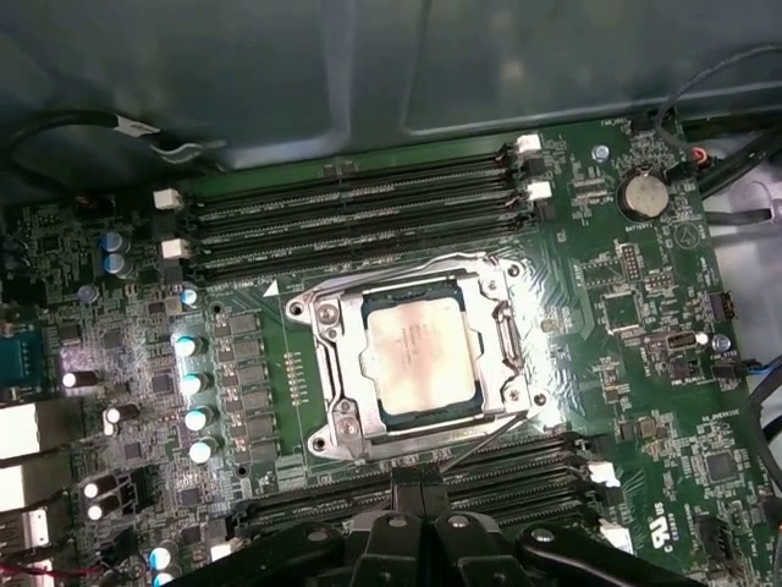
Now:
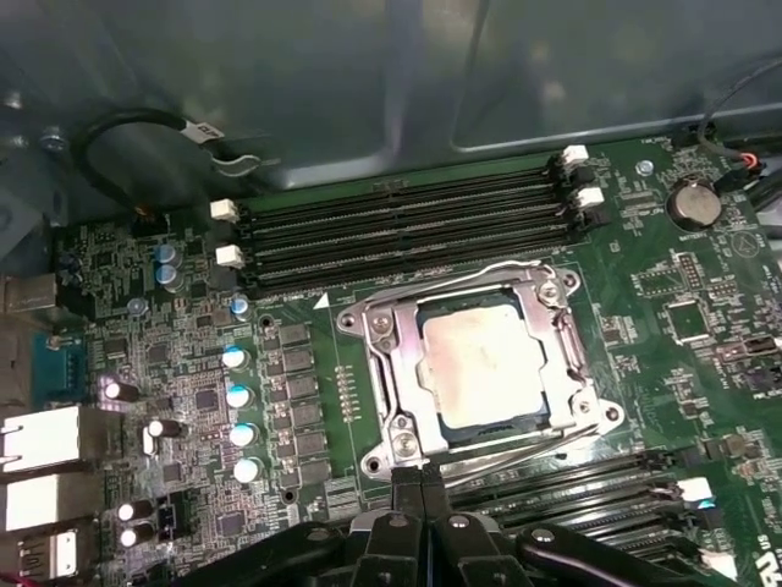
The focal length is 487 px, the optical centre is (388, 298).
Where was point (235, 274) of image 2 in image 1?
[181, 268]
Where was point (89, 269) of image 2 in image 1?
[36, 254]
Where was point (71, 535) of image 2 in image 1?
[41, 512]
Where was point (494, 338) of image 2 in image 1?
[435, 330]
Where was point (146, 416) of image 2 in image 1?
[105, 399]
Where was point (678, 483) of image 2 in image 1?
[588, 466]
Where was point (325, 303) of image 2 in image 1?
[275, 291]
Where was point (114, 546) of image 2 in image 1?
[83, 515]
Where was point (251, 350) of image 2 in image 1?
[203, 337]
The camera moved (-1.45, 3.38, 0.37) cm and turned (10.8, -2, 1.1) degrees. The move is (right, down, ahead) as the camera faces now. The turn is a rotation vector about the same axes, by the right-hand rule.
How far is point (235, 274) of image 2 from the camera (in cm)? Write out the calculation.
In image 1: (181, 268)
Lens distortion: small
Corrected for the turn = (181, 268) rotated by (-10.8, 2, -1.1) degrees = (200, 364)
Parallax in y = 364 - 274 = 90 px
Pixels from centre = 364 - 298 = 66 px
Depth = (focal length · move down - pixels from centre · move ahead) / parallax = (487 · 3.38 - 66 · 0.37) / 90 = (1646.06 - 24.42) / 90 = 1621.64 / 90 = 18.0 cm
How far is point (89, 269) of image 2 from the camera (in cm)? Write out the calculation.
In image 1: (36, 254)
Lens distortion: small
Corrected for the turn = (36, 254) rotated by (-10.8, 2, -1.1) degrees = (61, 353)
Parallax in y = 353 - 269 = 84 px
Pixels from centre = 353 - 298 = 55 px
Depth = (focal length · move down - pixels from centre · move ahead) / parallax = (487 · 3.38 - 55 · 0.37) / 84 = (1646.06 - 20.35) / 84 = 1625.71 / 84 = 19.4 cm
